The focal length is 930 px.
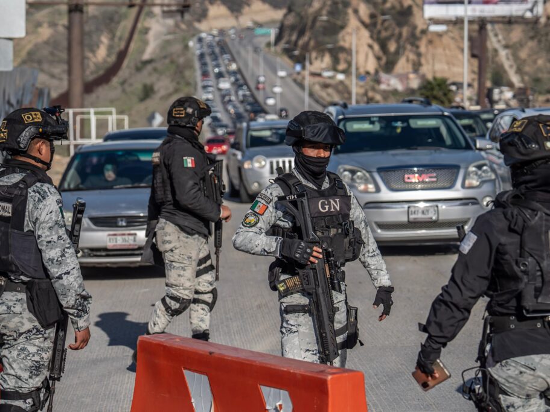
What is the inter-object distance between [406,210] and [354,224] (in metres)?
6.18

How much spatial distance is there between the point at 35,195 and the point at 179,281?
227cm

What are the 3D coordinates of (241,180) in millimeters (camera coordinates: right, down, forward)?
(-670, -503, 18450)

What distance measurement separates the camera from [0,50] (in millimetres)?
11146

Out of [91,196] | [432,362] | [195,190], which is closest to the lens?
[432,362]

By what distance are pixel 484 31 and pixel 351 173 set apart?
52990 millimetres

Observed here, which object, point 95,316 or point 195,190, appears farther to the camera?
point 95,316

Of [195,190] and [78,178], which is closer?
[195,190]

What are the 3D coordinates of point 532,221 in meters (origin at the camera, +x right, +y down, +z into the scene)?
(1.01, 0.06, 3.66)

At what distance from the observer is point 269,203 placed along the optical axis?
4.85 metres

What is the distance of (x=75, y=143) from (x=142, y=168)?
61.2 ft

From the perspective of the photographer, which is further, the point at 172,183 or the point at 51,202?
the point at 172,183

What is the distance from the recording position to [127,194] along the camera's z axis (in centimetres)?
1110

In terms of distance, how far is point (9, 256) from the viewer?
443cm

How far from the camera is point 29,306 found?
4474 millimetres

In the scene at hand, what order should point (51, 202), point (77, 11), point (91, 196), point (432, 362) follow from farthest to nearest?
point (77, 11) → point (91, 196) → point (51, 202) → point (432, 362)

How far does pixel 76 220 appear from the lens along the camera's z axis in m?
4.87

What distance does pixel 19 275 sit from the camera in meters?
4.48

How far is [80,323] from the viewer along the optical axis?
4600mm

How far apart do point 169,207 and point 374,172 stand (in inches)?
197

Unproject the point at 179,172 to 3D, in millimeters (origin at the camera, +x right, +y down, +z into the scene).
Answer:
(-672, -234, 6555)

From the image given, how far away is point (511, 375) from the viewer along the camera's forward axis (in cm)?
365

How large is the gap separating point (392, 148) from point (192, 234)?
5.94m
